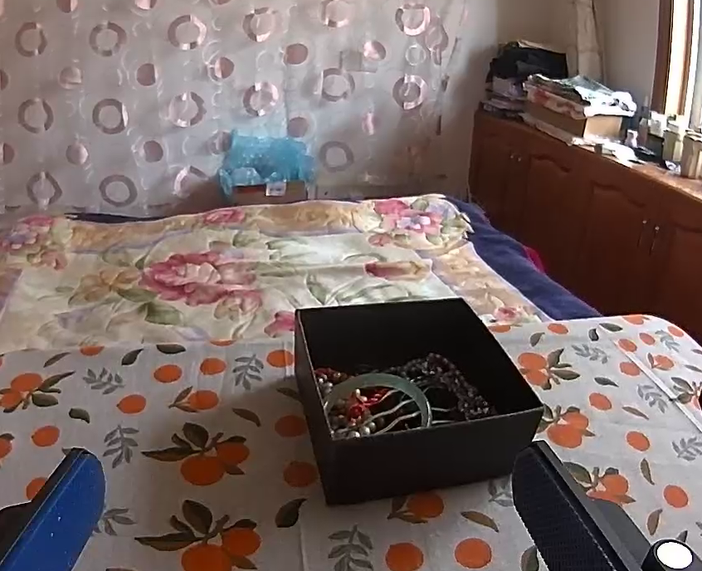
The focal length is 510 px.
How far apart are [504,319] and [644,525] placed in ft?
2.585

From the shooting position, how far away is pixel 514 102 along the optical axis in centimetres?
206.0

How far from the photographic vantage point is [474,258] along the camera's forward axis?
1313mm

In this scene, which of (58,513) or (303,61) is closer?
(58,513)

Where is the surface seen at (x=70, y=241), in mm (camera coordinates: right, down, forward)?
(-741, -122, 1207)

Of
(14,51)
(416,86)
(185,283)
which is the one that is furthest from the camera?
(416,86)

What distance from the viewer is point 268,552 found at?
0.240m

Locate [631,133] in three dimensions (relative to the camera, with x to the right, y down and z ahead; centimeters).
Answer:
(107.6, -58.3, 167.5)

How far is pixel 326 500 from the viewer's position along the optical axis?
0.269m

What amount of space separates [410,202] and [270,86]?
0.859m

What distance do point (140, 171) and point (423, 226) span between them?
1.215 metres

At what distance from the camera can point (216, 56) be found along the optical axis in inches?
72.86

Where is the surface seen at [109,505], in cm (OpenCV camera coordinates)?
(-13.8, 12.7, 25.1)

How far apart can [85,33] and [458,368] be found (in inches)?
77.46

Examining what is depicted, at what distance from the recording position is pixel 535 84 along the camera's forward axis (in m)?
1.808

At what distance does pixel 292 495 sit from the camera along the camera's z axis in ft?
0.903

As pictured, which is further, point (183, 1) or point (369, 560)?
point (183, 1)

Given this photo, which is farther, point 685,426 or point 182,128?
point 182,128

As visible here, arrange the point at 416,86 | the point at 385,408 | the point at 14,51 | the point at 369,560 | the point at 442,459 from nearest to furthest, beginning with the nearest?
1. the point at 369,560
2. the point at 442,459
3. the point at 385,408
4. the point at 14,51
5. the point at 416,86

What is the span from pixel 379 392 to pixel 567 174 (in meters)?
1.691

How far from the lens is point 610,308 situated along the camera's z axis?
1.586m

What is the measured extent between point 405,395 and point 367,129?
1967 millimetres

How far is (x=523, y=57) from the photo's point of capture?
1971mm
